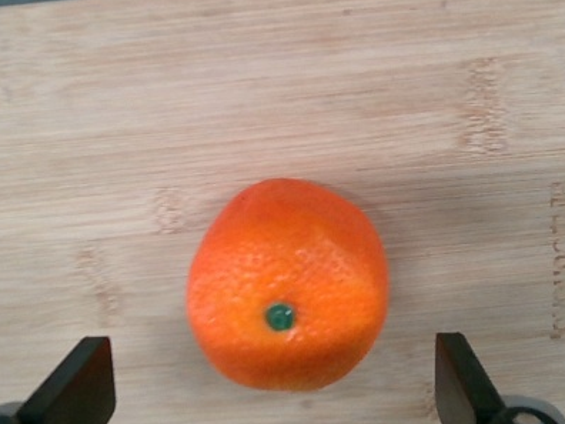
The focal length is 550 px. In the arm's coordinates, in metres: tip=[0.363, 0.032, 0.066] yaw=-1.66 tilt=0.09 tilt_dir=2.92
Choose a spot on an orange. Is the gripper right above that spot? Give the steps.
Orange: pixel (286, 284)
Spot straight below the gripper: (277, 362)
Error right in the picture ≈ 0.003 m
Error up in the picture ≈ 0.024 m
Picture right, in the arm's axes = (cos(yaw), sin(yaw)) = (cos(-1.66), sin(-1.66)) = (-0.089, -0.996)
Picture up, in the arm's axes = (-sin(yaw), cos(yaw)) = (0.996, -0.089)
Move = error right × picture right + error up × picture up = 0.003 × (-0.089, -0.996) + 0.024 × (0.996, -0.089) = (0.024, -0.005) m
Goal = tip + move = (0.363, 0.032) + (0.024, -0.005) = (0.387, 0.027) m
Length of the move = √(0.024² + (-0.005)²) = 0.025 m
Lined up (within 0.02 m)? 0.025 ≥ 0.02, so no
